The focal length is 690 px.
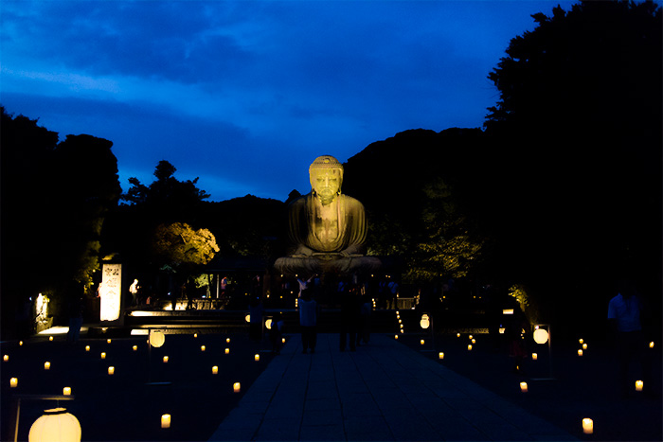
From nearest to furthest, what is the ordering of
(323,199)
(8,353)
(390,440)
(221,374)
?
(390,440), (221,374), (8,353), (323,199)

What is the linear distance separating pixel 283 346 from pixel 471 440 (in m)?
12.4

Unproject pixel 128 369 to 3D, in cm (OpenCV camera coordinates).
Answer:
(-411, 301, 1395)

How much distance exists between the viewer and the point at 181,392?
10703mm

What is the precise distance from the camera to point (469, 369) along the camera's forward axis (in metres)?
13.5

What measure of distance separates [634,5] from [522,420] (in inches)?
607

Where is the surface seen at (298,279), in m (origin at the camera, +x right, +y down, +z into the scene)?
(-1.51, 2.72, 31.98)

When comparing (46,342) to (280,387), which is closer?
(280,387)

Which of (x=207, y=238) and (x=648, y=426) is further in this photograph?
(x=207, y=238)

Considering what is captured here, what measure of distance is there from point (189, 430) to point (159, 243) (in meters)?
31.9

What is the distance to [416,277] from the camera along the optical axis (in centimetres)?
3534

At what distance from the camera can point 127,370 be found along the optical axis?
1378 centimetres

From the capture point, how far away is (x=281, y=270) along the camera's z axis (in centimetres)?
3228

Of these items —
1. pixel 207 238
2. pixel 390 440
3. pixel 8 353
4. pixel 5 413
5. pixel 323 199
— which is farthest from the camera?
pixel 207 238

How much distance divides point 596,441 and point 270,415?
3775mm

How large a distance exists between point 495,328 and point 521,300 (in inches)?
149

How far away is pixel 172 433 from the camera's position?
7637 millimetres

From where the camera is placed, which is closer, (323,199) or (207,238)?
(323,199)

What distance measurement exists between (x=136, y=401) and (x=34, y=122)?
65.8 feet

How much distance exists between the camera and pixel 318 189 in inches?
1300

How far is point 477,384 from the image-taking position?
440 inches

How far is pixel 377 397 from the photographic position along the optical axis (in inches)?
391

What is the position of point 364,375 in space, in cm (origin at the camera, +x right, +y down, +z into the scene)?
(59, 278, 1245)
